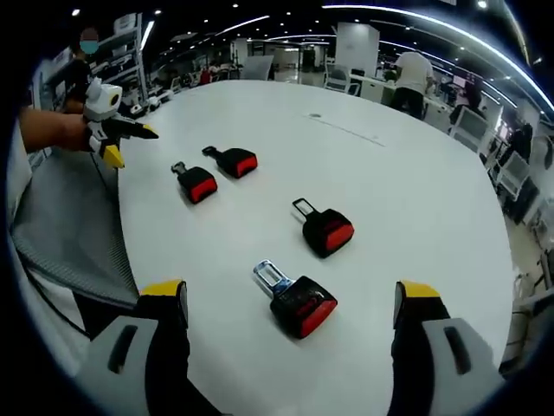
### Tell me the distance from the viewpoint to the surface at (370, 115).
about 63.6 cm

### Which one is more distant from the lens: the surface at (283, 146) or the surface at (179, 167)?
the surface at (283, 146)

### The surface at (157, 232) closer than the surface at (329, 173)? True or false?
true

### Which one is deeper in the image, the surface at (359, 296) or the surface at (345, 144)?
the surface at (345, 144)

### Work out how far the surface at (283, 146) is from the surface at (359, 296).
about 34.6 cm

